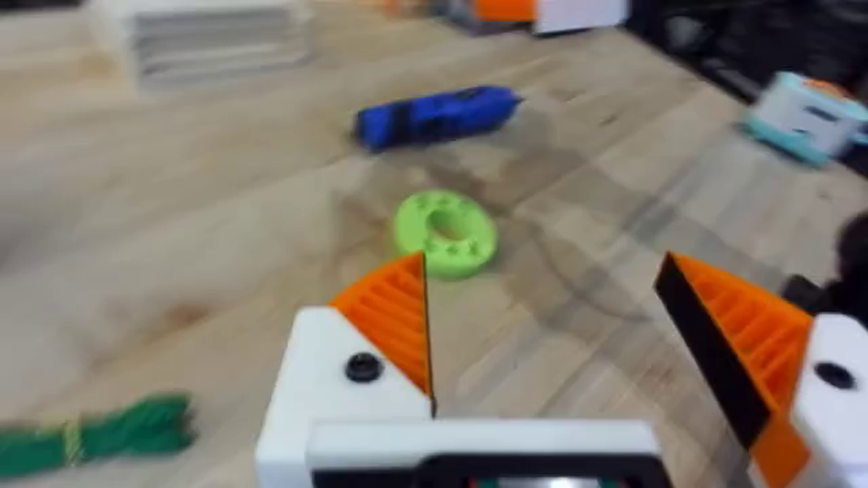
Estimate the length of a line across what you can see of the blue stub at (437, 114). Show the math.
True size ≈ 4.5 cm
Edges: (434, 95), (441, 139)
Size in pixels = sqrt((441 - 434)^2 + (139 - 95)^2) = 45 px
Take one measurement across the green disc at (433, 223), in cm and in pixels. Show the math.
True size ≈ 8.6 cm
Edges: (405, 202), (485, 262)
Size in pixels = sqrt((485 - 405)^2 + (262 - 202)^2) = 100 px
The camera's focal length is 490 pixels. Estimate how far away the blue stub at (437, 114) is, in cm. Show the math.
Depth = focal length * true size / size in pixels = 490 * 4.5 / 45 = 49.0 cm
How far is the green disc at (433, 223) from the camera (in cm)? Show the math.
Depth = focal length * true size / size in pixels = 490 * 8.6 / 100 = 42.1 cm
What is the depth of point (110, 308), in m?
0.32
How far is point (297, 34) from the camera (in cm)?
53.8
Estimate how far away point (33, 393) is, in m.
0.27
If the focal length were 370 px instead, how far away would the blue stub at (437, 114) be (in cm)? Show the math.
Depth = focal length * true size / size in pixels = 370 * 4.5 / 45 = 37.0 cm
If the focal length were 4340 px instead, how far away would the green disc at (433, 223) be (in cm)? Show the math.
Depth = focal length * true size / size in pixels = 4340 * 8.6 / 100 = 373.2 cm
